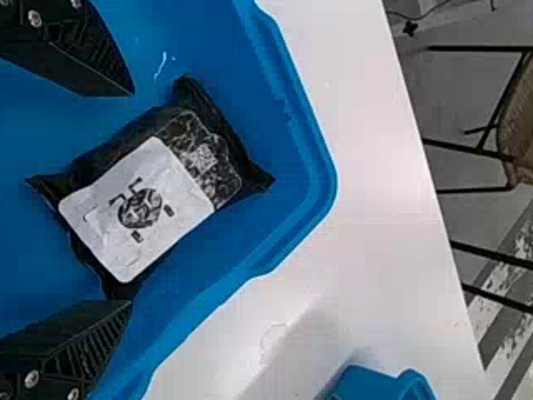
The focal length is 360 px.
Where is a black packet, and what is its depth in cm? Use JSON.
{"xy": [190, 129], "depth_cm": 20.9}
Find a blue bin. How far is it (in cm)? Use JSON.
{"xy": [32, 125], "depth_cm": 19.4}
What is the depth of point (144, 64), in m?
0.22
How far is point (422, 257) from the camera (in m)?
0.45
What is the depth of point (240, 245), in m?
0.22
